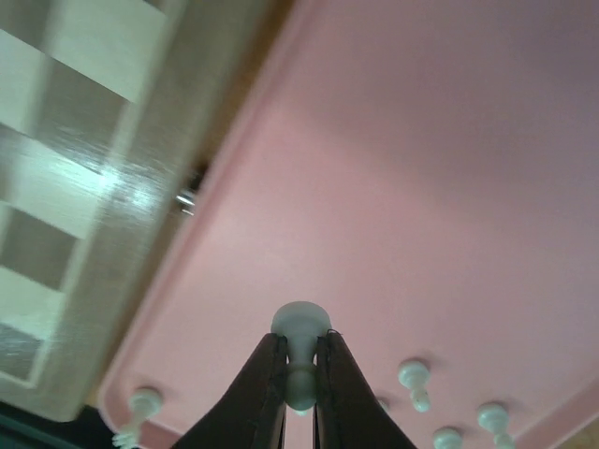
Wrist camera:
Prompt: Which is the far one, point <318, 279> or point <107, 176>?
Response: Point <318, 279>.

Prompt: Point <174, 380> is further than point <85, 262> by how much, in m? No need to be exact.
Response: 0.05 meters.

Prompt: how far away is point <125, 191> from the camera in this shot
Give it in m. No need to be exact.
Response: 0.14 meters.

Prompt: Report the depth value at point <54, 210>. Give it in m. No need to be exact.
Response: 0.14 meters.

